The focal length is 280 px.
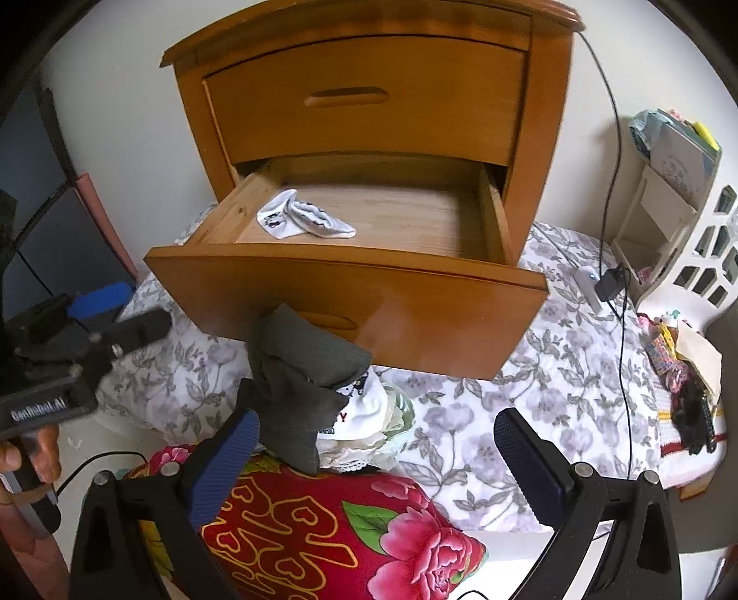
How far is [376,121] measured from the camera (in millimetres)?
262

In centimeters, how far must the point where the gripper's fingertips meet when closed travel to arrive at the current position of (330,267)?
10.6

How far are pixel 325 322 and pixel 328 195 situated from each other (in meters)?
0.270

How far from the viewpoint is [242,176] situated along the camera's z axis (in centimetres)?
36.6

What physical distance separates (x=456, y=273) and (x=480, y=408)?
281mm

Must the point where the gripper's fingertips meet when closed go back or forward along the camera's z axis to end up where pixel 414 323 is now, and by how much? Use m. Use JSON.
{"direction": "forward", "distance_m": 0.099}

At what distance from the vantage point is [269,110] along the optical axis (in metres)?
0.258

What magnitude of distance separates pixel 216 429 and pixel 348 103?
49.8 centimetres

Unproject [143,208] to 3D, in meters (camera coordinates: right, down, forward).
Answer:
(-1.082, -0.547, 0.912)

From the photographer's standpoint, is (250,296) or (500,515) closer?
(250,296)

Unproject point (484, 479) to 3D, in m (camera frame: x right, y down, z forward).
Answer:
(0.152, 0.213, 0.327)

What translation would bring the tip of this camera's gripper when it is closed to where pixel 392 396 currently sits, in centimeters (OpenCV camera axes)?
(2.1, 4.9, 19.9)

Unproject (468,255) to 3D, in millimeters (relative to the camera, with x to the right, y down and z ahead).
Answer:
(117, -84, 327)

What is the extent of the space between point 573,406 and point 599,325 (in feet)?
0.674

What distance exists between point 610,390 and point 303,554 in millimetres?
529

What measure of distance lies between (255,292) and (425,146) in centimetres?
24.7

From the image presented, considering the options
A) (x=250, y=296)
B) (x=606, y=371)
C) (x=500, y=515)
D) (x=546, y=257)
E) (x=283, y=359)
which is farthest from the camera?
(x=546, y=257)

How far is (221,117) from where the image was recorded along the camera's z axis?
0.265m

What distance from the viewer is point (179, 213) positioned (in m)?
0.921

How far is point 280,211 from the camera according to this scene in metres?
0.372

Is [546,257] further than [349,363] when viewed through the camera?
Yes

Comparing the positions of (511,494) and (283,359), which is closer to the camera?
(283,359)

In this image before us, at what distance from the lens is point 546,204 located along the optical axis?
0.608 metres

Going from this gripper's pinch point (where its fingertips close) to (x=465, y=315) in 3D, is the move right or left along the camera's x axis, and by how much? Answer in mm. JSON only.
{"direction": "right", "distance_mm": 68}

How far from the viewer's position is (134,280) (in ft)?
4.089

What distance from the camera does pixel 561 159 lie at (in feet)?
1.627

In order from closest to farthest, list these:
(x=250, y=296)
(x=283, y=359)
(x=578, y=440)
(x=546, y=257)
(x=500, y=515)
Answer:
(x=283, y=359) < (x=250, y=296) < (x=500, y=515) < (x=578, y=440) < (x=546, y=257)
